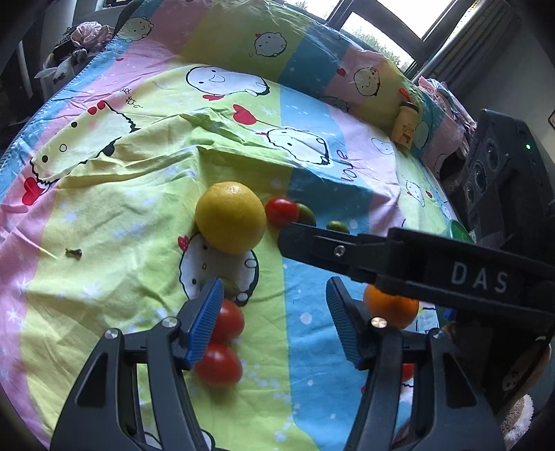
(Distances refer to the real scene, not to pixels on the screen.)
[request] Distance of pixel x=270, y=394 relative to pixel x=175, y=100?
[reply] The distance is about 36.7 cm.
[request] Which one is farther, camera-wise: pixel x=335, y=337 or pixel x=181, y=250?
[reply] I think pixel x=335, y=337.
[request] Which one is farther, camera-wise: pixel x=270, y=394 or pixel x=175, y=100?
[reply] Farther: pixel x=175, y=100
[request] What distance separates pixel x=434, y=179 from the camera?
[reply] 58.5 cm, roughly.
